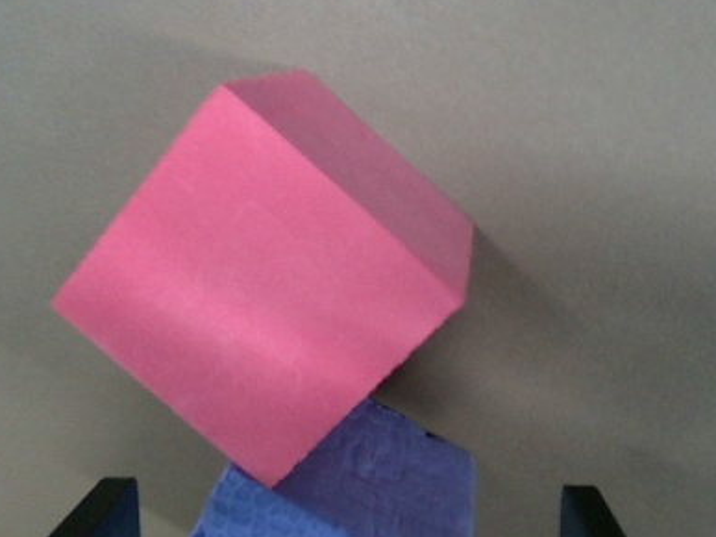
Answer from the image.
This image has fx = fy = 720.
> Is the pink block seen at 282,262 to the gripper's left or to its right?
The answer is left.
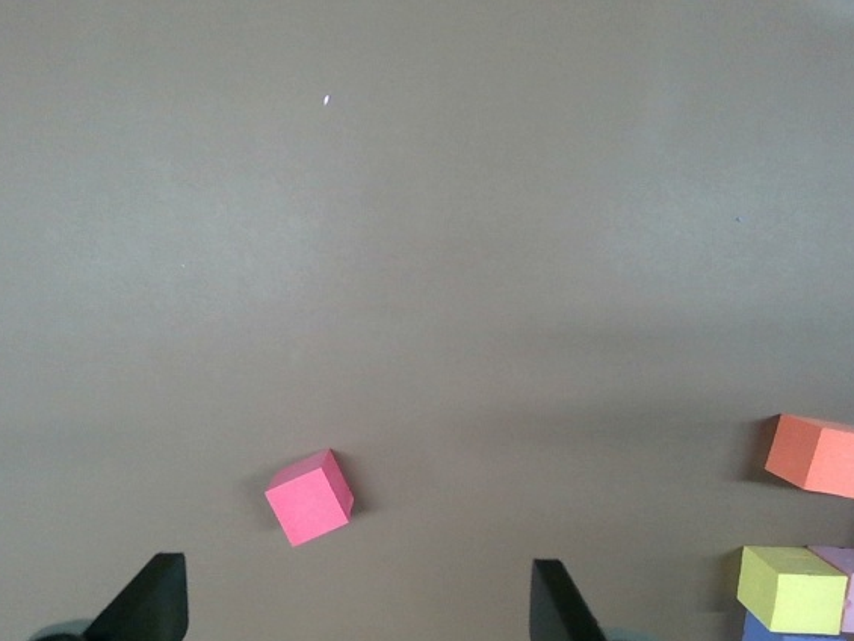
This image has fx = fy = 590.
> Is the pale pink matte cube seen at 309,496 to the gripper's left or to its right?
The answer is left.
